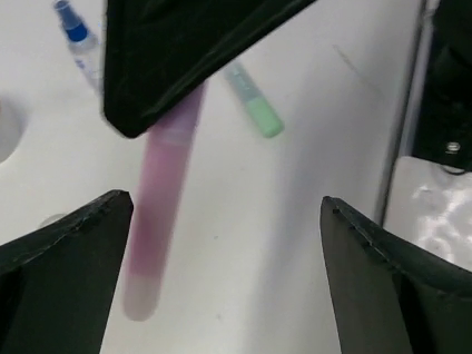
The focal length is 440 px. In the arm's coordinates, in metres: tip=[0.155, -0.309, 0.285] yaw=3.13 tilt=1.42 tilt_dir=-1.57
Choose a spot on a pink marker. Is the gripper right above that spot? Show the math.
Pink marker: at (169, 139)
Spot straight below the gripper: (250, 332)
Error right in the image ≈ -0.016 m
Error up in the image ≈ 0.015 m
Image right, in the arm's axes = (cos(yaw), sin(yaw)) = (cos(3.13), sin(3.13)) = (-1.000, 0.012)
Image up, in the arm's axes = (-sin(yaw), cos(yaw)) = (-0.012, -1.000)
Move = error right × image right + error up × image up = -0.016 × (-1.000, 0.012) + 0.015 × (-0.012, -1.000) = (0.016, -0.015) m
Target = tip + move = (0.155, -0.309) + (0.016, -0.015) = (0.171, -0.324) m
Length of the move = √(0.016² + (-0.015)²) = 0.022 m
Lined up (within 0.02 m)? 0.022 ≥ 0.02, so no
